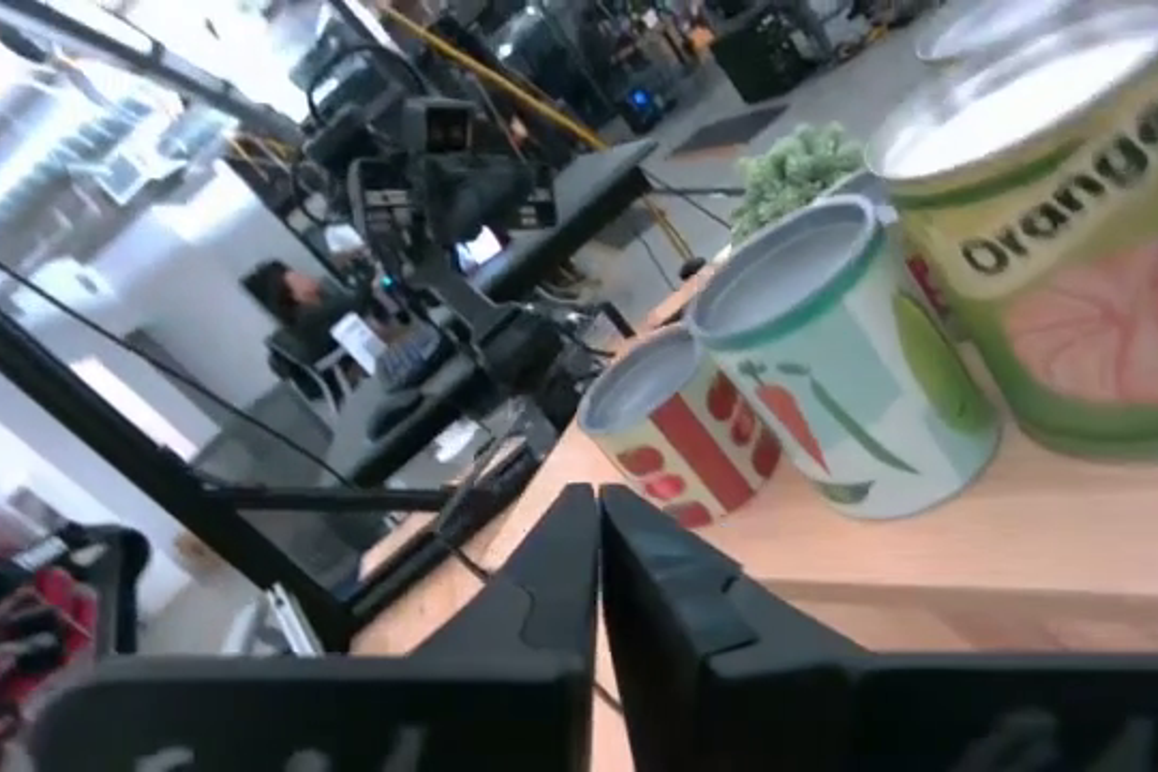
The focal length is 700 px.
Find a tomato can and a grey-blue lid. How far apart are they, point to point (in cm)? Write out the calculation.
Tomato can: pixel (667, 419), depth ≈ 25.7 cm
Grey-blue lid: pixel (655, 372), depth ≈ 29.9 cm
Offset across the image ≈ 1.9 cm
Depth offset = 29.9 − 25.7 = 4.2 cm
Total distance = √(offset across the image² + depth offset²) = √(1.9² + 4.2²) = 4.6 cm
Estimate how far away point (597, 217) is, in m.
1.075
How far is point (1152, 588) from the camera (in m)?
0.158
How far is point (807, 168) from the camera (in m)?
0.586
